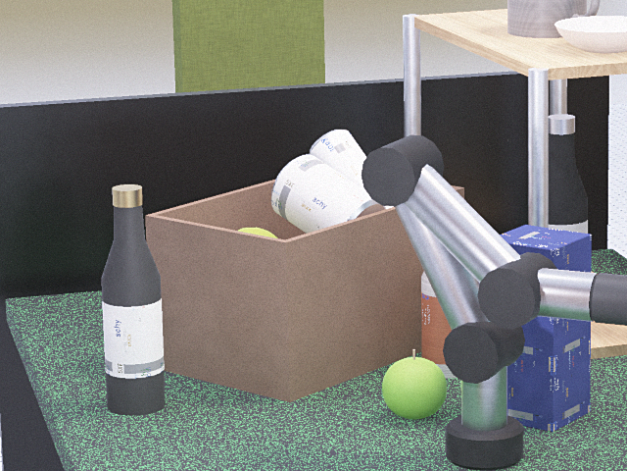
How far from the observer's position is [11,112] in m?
2.83

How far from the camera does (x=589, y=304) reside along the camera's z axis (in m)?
2.10

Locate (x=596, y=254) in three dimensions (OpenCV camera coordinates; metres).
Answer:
(0.358, 0.024, 2.971)

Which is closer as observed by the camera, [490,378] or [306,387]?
[490,378]

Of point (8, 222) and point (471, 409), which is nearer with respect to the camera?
point (471, 409)

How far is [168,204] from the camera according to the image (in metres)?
2.90

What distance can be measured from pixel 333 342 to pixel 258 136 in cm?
51.1

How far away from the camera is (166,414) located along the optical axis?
2.39 metres

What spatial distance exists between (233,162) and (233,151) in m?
0.01

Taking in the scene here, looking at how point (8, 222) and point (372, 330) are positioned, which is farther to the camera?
point (8, 222)

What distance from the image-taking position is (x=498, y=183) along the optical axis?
3.00 metres

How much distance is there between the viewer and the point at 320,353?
96.41 inches

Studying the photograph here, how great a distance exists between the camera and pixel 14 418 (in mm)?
2921

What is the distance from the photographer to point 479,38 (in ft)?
8.66

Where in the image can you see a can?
[318,195]

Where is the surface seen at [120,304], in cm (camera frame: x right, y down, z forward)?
(-19.4, 7.0, 236.4)

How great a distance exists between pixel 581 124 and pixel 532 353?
75.2 cm

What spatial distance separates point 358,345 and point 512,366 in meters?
0.23
